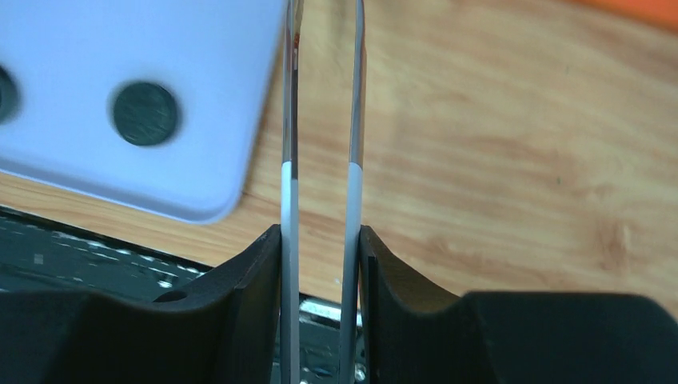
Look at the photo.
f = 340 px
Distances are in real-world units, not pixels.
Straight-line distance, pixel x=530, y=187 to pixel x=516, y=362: 273mm.
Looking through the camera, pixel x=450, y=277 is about 284mm away.
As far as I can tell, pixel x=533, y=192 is 267mm from the camera.
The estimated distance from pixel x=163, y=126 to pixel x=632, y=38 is 341mm.
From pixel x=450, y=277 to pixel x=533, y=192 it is 94mm.
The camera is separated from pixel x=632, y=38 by 243mm.
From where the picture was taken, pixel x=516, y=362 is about 30mm away.
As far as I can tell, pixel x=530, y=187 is 267mm from the camera.
